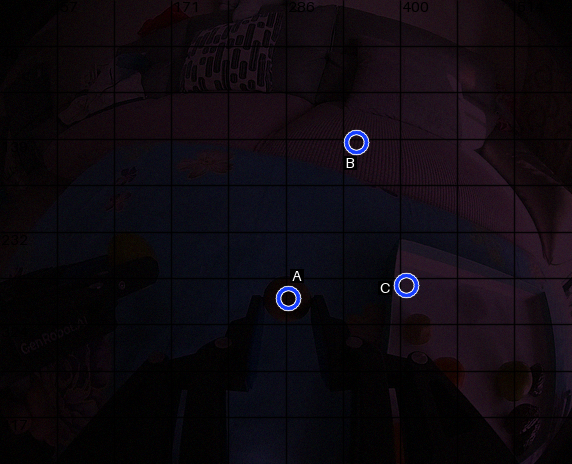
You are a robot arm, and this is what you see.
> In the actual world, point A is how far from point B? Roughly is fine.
Roughly 0.36 m
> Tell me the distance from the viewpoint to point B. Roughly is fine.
Roughly 0.36 m
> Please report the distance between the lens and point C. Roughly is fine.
Roughly 0.18 m
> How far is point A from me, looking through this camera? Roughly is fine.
Roughly 0.11 m
